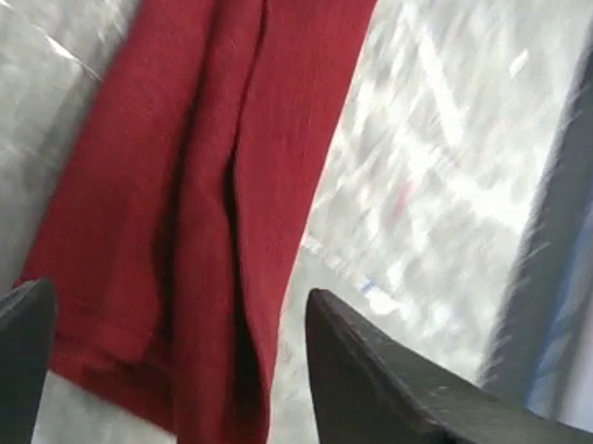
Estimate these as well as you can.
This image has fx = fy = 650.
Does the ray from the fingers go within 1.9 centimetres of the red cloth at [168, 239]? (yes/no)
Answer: no
